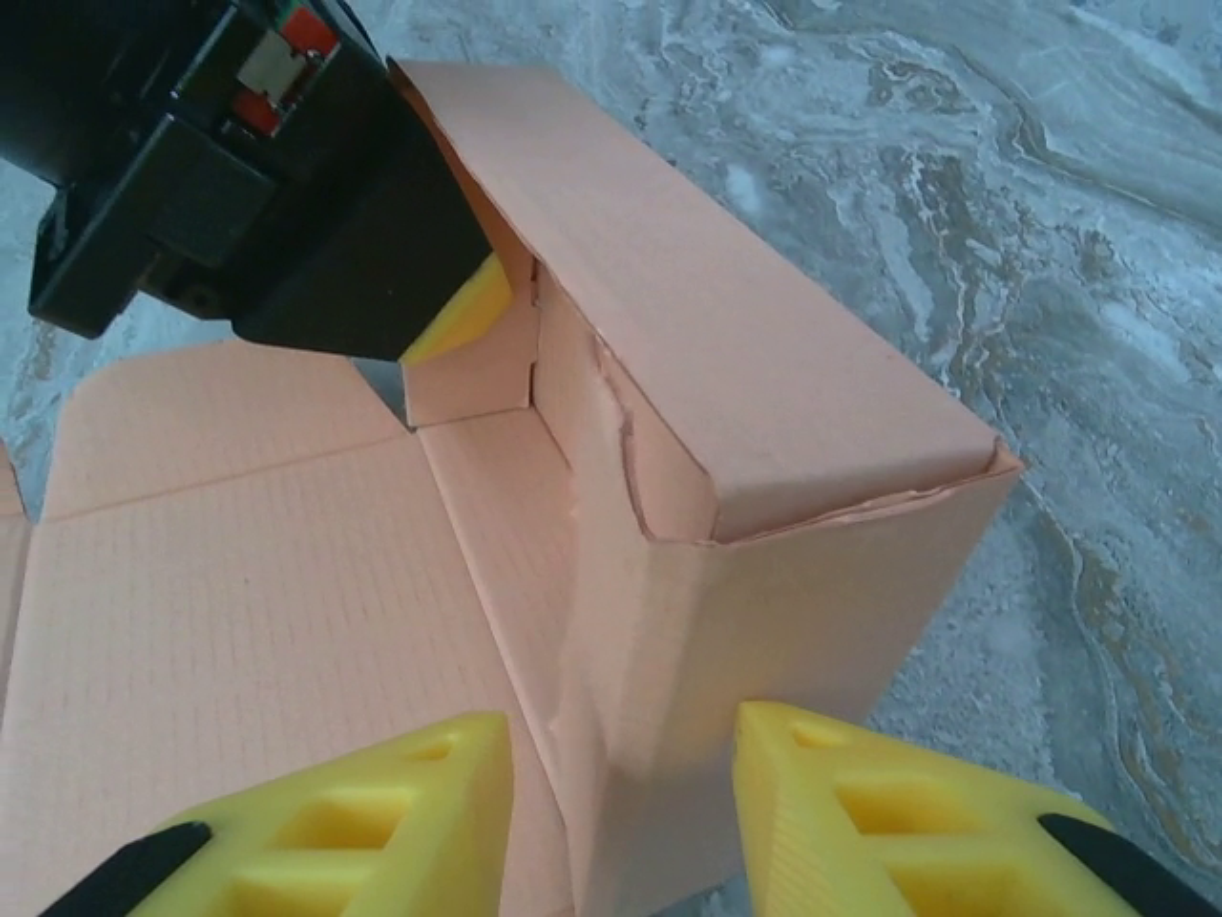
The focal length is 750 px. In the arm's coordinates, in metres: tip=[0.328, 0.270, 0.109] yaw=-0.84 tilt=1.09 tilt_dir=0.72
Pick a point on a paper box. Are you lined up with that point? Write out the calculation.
Paper box: pixel (426, 562)
Going straight down, the gripper lands at: (622, 741)
Error right in the image ≈ -0.048 m
Error up in the image ≈ 0.067 m
Image right, in the arm's axes = (cos(yaw), sin(yaw)) = (cos(-0.84), sin(-0.84)) = (0.667, -0.745)
Image up, in the arm's axes = (-sin(yaw), cos(yaw)) = (0.745, 0.667)
Move = error right × image right + error up × image up = -0.048 × (0.667, -0.745) + 0.067 × (0.745, 0.667) = (0.018, 0.080) m
Goal = tip + move = (0.328, 0.270) + (0.018, 0.080) = (0.346, 0.350) m
Length of the move = √(0.018² + 0.080²) = 0.082 m
Lined up (within 0.02 m)? 0.082 ≥ 0.02, so no
